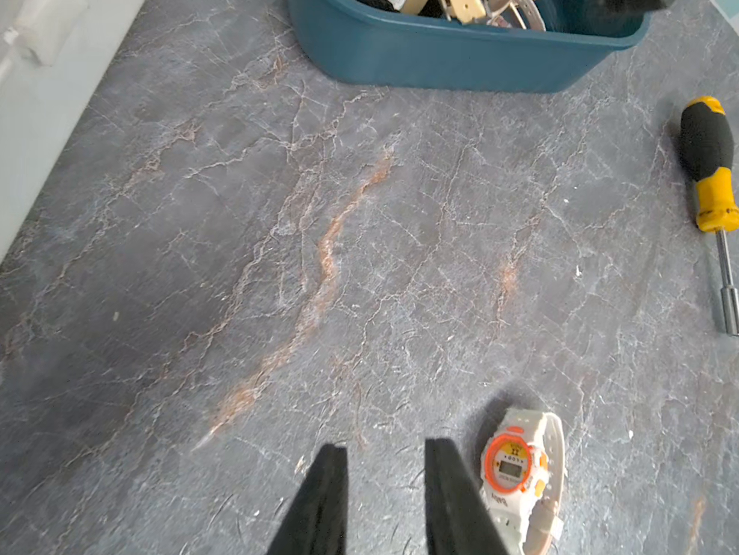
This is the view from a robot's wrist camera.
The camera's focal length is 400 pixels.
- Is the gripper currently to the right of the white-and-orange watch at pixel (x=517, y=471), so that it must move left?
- No
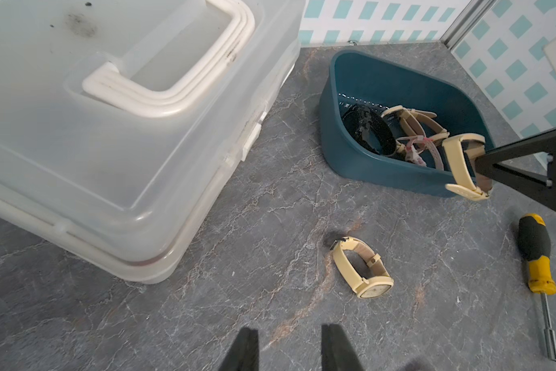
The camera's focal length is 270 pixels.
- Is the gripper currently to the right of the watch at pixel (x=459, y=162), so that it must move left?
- No
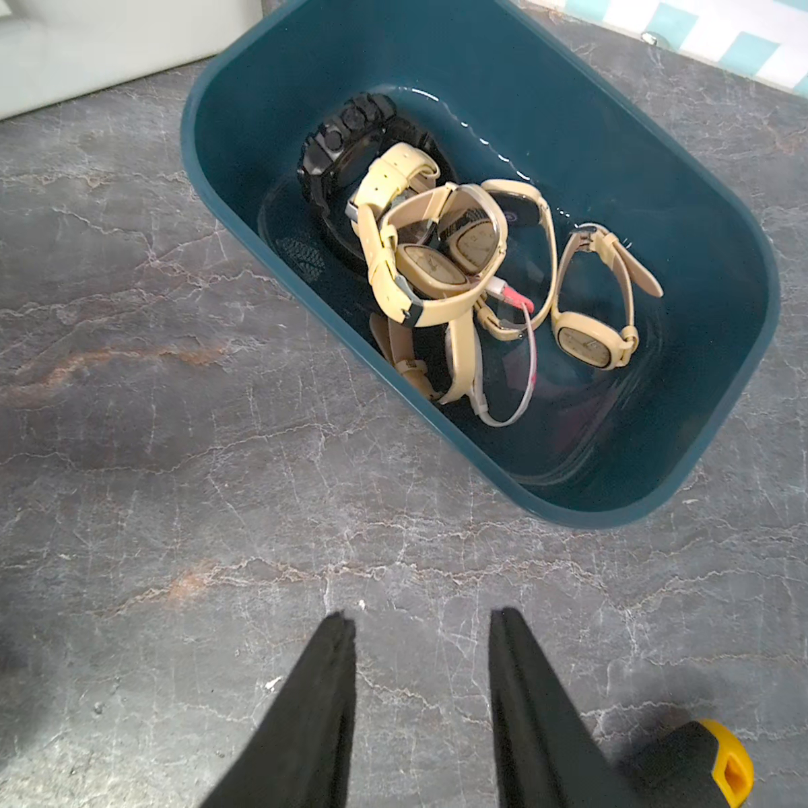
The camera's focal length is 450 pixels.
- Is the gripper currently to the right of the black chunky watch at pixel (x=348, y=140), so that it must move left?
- Yes
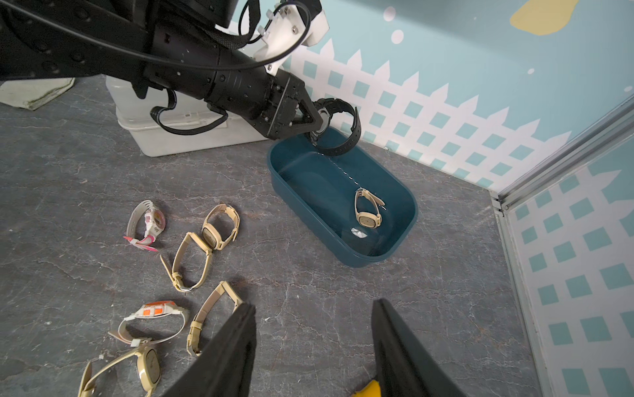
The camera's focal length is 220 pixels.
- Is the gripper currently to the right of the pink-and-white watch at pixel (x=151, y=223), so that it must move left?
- Yes
